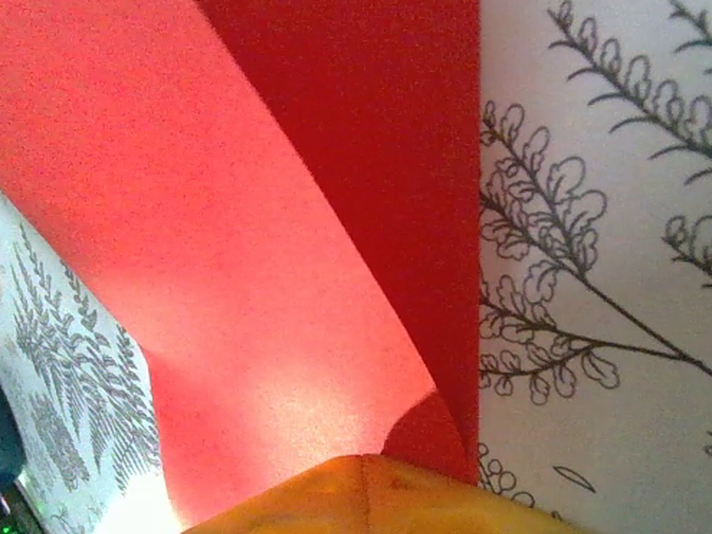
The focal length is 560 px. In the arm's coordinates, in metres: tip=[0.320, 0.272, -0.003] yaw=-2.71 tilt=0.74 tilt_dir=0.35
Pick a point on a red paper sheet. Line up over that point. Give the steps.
Red paper sheet: at (263, 373)
Spot straight below the gripper: (373, 482)
Error right in the picture ≈ -0.028 m
Error up in the picture ≈ 0.009 m
Picture right, in the arm's axes = (cos(yaw), sin(yaw)) = (cos(-2.71), sin(-2.71)) = (-0.908, -0.418)
Picture up, in the arm's axes = (-sin(yaw), cos(yaw)) = (0.418, -0.908)
Move = error right × picture right + error up × picture up = -0.028 × (-0.908, -0.418) + 0.009 × (0.418, -0.908) = (0.029, 0.004) m
Target = tip + move = (0.320, 0.272) + (0.029, 0.004) = (0.349, 0.276) m
Length of the move = √(0.029² + 0.004²) = 0.029 m
Lined up before the move (within 0.02 m)? 0.029 ≥ 0.02, so no
